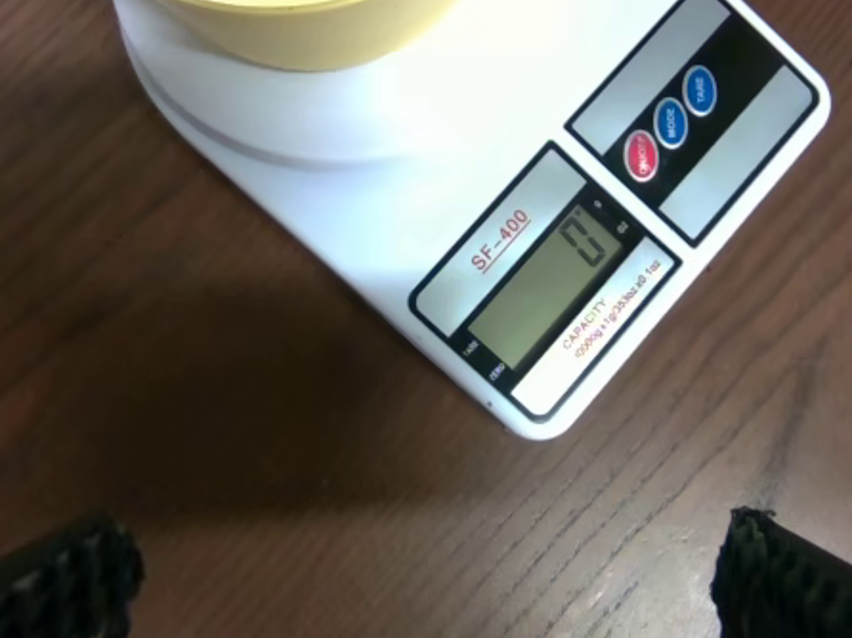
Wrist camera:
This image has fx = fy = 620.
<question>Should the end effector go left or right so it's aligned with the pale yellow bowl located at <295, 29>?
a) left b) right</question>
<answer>a)</answer>
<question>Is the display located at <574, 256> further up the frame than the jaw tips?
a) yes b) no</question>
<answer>a)</answer>
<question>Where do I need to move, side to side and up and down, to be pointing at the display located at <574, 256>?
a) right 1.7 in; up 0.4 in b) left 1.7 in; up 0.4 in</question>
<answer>a)</answer>
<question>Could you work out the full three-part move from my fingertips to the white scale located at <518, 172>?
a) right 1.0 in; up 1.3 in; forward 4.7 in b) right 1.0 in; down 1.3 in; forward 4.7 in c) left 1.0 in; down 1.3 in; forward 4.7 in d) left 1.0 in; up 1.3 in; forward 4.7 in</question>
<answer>a)</answer>
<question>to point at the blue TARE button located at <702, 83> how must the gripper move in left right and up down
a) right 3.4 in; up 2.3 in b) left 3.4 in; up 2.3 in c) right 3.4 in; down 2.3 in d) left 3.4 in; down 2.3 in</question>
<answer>a)</answer>
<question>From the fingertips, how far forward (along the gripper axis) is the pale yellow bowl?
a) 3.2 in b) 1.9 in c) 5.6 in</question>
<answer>a)</answer>
